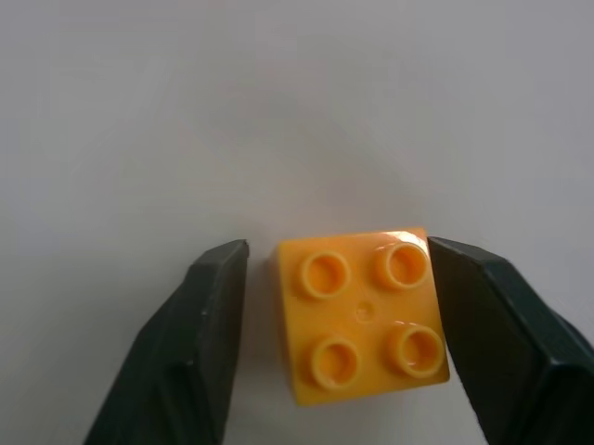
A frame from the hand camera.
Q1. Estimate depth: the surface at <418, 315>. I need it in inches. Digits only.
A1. 3.2

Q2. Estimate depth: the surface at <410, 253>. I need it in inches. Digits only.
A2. 3.3

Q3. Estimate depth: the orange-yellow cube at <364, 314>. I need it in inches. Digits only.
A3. 3.2

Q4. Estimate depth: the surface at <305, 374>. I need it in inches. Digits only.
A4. 3.1

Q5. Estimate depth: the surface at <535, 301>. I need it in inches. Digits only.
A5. 2.6

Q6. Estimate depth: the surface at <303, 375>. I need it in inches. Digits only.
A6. 3.1

